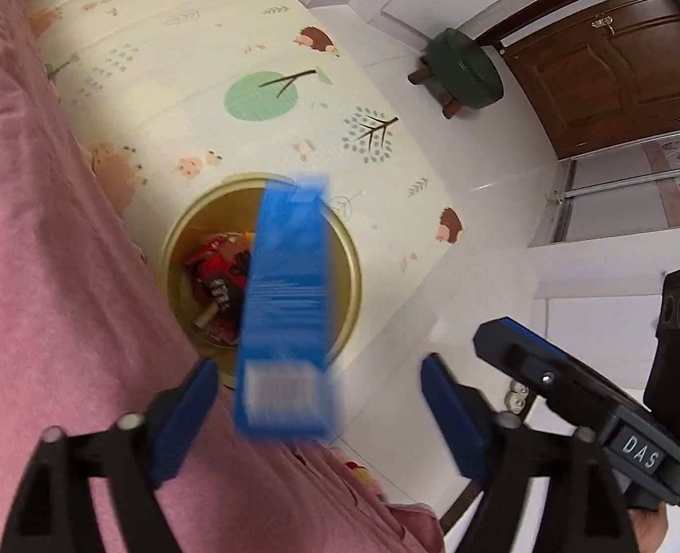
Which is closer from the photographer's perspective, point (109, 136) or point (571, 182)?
point (109, 136)

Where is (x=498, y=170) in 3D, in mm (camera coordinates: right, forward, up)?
(728, 1188, 478)

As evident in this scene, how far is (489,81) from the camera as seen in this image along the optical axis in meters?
0.828

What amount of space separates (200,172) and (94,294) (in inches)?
21.59

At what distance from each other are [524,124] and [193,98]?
1788mm

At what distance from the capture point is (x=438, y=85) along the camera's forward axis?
103.0cm

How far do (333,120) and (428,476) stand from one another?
121.0cm

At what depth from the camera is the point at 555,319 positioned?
1.149 m

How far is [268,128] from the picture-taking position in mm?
662

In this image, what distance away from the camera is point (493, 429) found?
71 mm

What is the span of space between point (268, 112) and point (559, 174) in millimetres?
1896

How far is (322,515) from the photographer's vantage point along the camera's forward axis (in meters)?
0.158

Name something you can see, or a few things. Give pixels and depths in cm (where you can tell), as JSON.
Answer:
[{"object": "yellow bin", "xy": [349, 265], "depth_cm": 45.1}, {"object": "pink bed", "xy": [22, 270]}]

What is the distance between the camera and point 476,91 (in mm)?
831

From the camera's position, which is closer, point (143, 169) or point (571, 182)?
point (143, 169)

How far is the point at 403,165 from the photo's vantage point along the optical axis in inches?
34.26

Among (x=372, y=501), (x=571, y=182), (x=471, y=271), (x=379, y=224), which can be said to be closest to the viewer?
(x=372, y=501)

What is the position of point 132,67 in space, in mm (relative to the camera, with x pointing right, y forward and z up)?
(-494, 477, 520)
